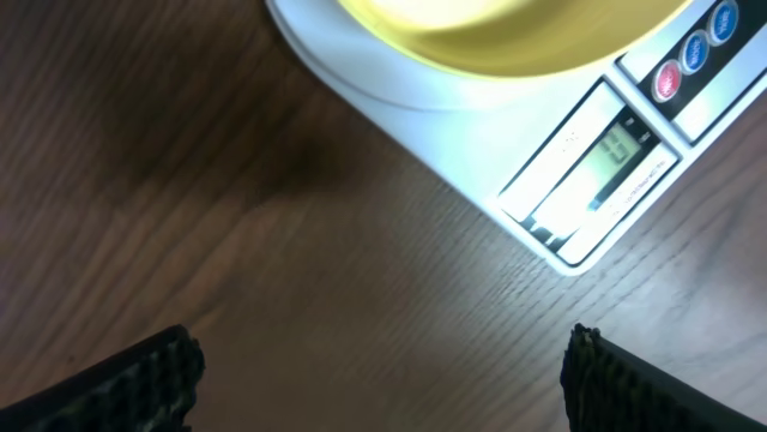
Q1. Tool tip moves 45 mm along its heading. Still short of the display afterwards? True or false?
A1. True

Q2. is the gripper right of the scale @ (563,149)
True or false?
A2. False

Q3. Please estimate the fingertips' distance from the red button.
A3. Approximately 163 mm

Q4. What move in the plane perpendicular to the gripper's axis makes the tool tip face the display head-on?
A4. 86 mm right / 3 mm up

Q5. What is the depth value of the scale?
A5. Approximately 166 mm

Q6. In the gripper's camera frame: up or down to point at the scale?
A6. Up

